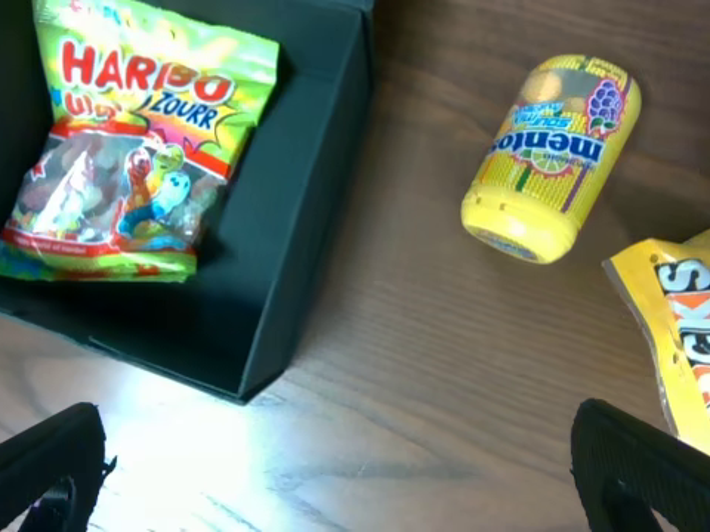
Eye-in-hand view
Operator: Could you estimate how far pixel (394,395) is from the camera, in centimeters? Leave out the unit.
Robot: 28
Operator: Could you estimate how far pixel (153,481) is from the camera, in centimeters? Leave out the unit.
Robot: 29
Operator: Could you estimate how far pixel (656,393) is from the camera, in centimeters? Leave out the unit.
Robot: 27
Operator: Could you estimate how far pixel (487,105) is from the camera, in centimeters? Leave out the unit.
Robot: 28
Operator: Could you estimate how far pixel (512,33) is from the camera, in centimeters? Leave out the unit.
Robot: 28
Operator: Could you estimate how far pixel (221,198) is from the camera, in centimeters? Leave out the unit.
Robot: 28
